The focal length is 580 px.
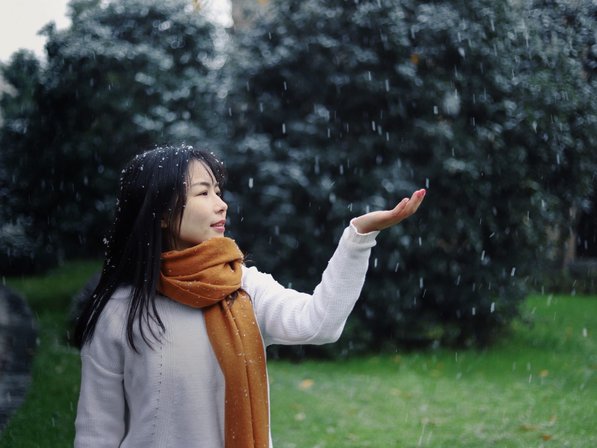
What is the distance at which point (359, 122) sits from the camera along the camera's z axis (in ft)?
22.1

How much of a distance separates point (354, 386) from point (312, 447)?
63.6 inches

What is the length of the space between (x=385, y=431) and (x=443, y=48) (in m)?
4.23

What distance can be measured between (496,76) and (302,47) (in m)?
2.22

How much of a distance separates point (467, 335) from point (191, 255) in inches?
248

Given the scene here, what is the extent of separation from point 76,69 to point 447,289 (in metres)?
6.62

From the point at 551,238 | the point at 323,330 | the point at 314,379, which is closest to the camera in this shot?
the point at 323,330

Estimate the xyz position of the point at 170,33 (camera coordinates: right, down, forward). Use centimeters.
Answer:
(-249, -372, 1133)

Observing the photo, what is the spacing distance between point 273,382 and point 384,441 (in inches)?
70.5

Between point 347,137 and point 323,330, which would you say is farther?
point 347,137

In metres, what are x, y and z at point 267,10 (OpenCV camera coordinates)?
(-0.39, -2.62, 7.15)

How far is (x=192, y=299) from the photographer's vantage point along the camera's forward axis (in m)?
1.68

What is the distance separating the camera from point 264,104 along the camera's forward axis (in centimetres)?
687

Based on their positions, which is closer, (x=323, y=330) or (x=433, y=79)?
(x=323, y=330)

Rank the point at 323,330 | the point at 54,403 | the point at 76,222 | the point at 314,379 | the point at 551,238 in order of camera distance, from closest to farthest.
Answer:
the point at 323,330 < the point at 54,403 < the point at 314,379 < the point at 551,238 < the point at 76,222

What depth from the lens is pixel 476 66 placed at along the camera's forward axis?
6.72m

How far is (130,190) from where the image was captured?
1.78 m

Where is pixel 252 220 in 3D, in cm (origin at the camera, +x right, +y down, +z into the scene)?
(-53, -4, 673)

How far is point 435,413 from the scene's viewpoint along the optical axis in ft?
16.2

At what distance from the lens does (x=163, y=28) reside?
11.4m

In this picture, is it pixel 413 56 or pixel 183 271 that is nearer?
pixel 183 271

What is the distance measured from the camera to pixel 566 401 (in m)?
5.17

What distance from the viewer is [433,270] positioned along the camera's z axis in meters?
6.87
